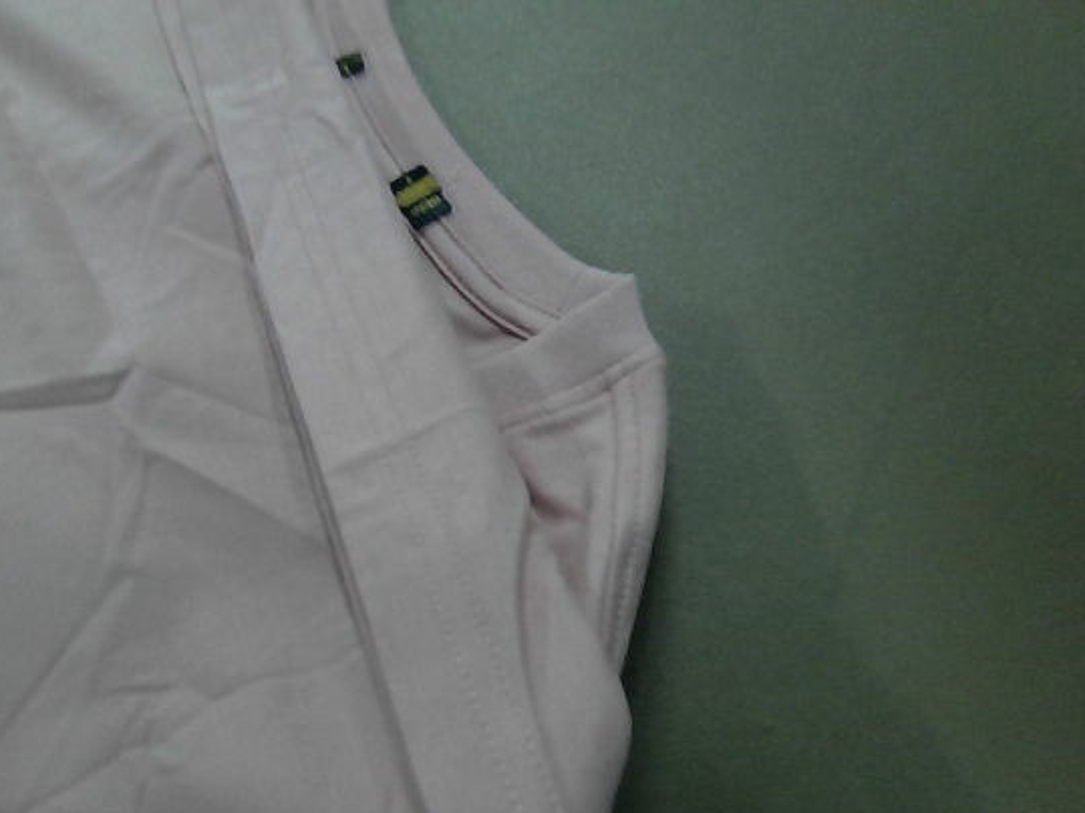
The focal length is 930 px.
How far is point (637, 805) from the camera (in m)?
0.20
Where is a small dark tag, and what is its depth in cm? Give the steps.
Pixel: (423, 196)
Edges: (399, 209), (440, 185)
Size in pixels = √((440 - 399)² + (209 - 185)²) = 48 px
True size ≈ 1.3 cm
Depth = focal length × true size / size in pixels = 930 × 1.3 / 48 = 25.2 cm
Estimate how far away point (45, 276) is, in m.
0.26
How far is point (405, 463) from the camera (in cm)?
22.8
